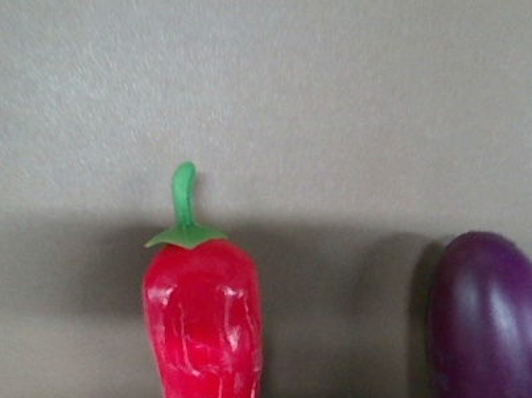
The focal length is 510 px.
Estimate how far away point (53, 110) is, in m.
0.14
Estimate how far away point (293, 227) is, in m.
0.15
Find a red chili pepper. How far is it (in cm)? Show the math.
Position in the image: (201, 286)
Edges: (159, 370), (262, 360)
Size in the image = sqrt((262 - 159)^2 + (370 - 360)^2) = 103 px
Physical size: about 2.6 cm
Distance = focal length * physical size / size in the image = 510 * 2.6 / 103 = 12.9 cm
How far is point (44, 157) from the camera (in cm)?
14.3
